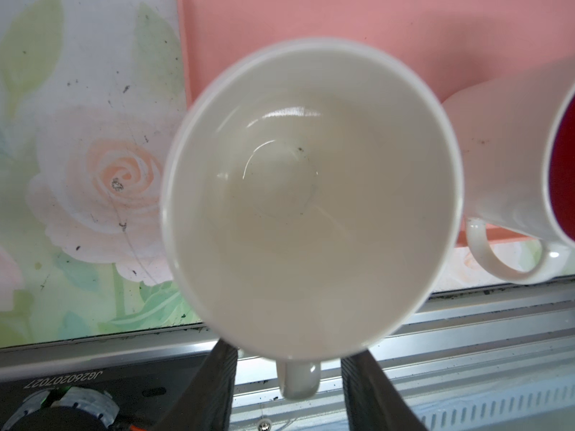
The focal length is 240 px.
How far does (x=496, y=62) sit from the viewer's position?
168mm

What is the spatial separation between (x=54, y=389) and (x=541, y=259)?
311 millimetres

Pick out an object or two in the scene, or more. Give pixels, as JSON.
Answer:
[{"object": "plain white mug", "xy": [309, 201]}]

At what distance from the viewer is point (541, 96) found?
9.9 centimetres

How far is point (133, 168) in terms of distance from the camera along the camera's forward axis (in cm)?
15.0

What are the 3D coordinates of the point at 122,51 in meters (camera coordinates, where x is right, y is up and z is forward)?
(-0.094, 0.088, 0.136)

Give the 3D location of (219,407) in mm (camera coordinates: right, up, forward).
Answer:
(-21, -56, 78)

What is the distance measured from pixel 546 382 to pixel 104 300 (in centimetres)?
40.6

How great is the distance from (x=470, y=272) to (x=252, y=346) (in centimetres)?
21.8

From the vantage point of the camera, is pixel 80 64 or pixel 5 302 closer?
pixel 80 64

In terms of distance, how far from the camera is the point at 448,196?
0.225 feet

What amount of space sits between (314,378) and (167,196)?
0.235 ft

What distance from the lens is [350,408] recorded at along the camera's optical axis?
90 millimetres

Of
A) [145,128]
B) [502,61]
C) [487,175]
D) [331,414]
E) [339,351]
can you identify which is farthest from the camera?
[331,414]

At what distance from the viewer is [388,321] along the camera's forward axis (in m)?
0.072

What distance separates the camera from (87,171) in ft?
0.480

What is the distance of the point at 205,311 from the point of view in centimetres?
6.3

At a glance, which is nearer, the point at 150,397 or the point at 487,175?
the point at 487,175
